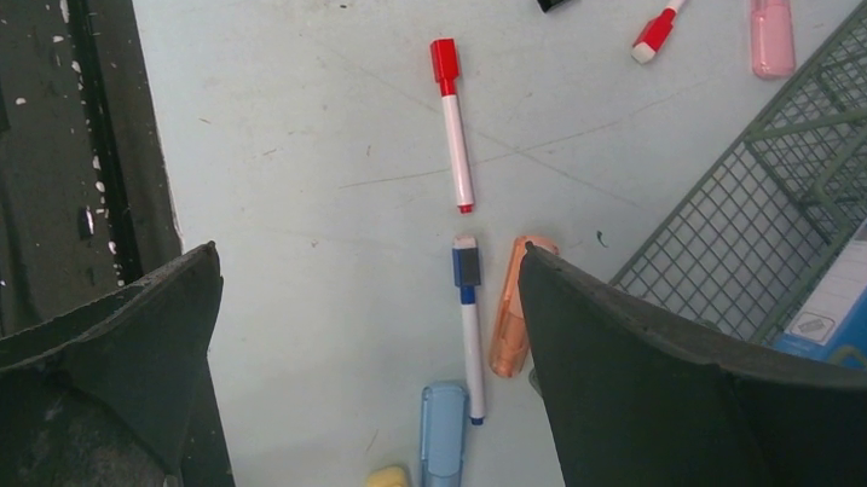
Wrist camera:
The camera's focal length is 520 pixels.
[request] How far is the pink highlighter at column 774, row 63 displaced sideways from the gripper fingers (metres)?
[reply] I'd say 0.278 m to the right.
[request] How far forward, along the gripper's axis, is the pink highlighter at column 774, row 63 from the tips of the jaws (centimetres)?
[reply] Roughly 21.3 cm.
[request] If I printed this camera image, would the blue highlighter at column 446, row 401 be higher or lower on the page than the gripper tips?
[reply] In the camera image, the blue highlighter at column 446, row 401 appears lower than the gripper tips.
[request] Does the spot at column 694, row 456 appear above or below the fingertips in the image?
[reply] In the image, the spot at column 694, row 456 is below the fingertips.
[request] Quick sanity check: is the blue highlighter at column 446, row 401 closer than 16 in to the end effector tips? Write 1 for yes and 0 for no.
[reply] 1
